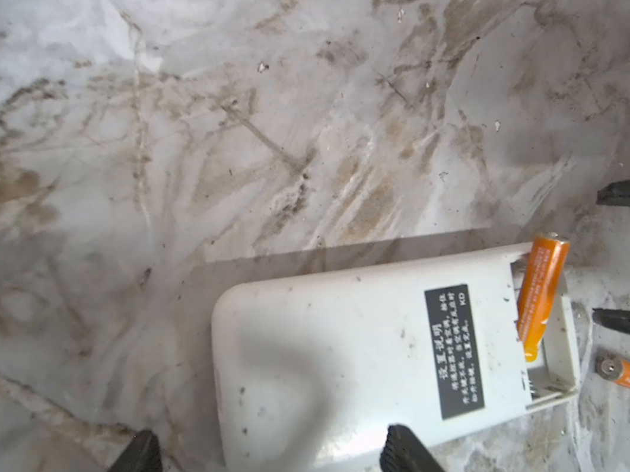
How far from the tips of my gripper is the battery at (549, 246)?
11.3 cm
